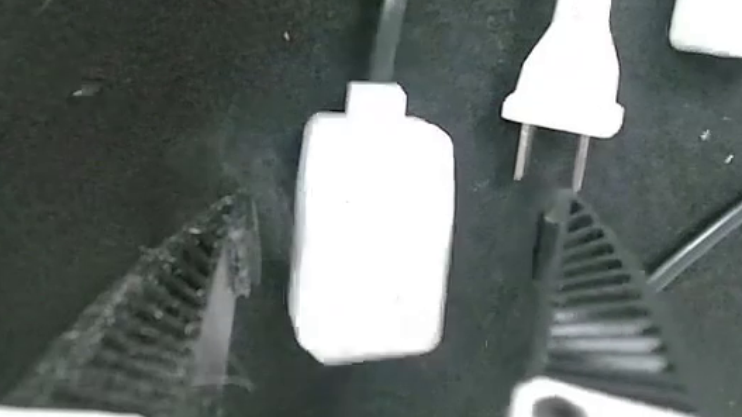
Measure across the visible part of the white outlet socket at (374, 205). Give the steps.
True size ≈ 5.4 cm
Edges: (364, 359), (383, 84)
Size in the image = sqrt((383 - 364)^2 + (359 - 84)^2) = 276 px
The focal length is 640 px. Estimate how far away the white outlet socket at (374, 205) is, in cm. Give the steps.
Distance = focal length * true size / size in the image = 640 * 5.4 / 276 = 12.5 cm
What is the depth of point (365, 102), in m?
0.128
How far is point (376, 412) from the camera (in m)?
0.160
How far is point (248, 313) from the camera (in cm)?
14.7
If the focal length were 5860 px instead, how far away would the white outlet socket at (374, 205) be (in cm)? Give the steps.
Distance = focal length * true size / size in the image = 5860 * 5.4 / 276 = 114.7 cm
